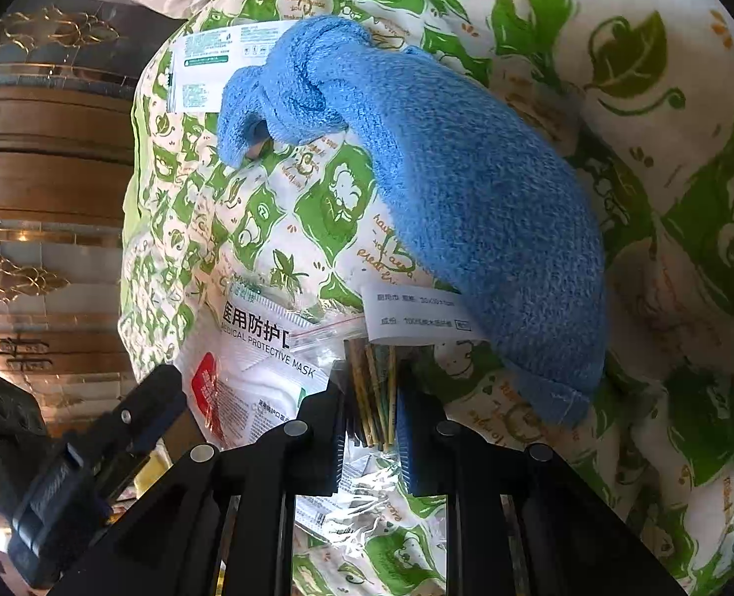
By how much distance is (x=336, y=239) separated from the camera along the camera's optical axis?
0.124 meters

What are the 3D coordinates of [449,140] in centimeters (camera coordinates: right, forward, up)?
(1.8, 5.9, 3.4)

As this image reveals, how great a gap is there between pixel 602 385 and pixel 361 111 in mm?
105

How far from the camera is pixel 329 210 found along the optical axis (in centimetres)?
12.6

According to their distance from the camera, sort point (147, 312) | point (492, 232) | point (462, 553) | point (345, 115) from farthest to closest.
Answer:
point (147, 312) → point (345, 115) → point (492, 232) → point (462, 553)

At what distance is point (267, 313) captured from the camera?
0.153 m

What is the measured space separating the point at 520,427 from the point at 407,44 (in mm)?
151

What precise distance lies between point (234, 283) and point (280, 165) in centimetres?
7.4

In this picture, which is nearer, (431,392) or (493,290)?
(493,290)

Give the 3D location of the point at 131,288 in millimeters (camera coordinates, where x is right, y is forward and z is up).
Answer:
(-330, 335, 14)

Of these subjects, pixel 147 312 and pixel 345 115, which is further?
pixel 147 312

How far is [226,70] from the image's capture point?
144 mm

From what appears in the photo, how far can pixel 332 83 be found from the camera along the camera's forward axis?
8.9 cm

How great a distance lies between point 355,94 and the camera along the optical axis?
0.077m

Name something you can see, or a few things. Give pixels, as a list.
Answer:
- crinkled clear bag (367, 490)

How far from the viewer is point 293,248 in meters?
0.141

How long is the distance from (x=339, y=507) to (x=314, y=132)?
0.181 metres

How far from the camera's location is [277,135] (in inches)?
5.18
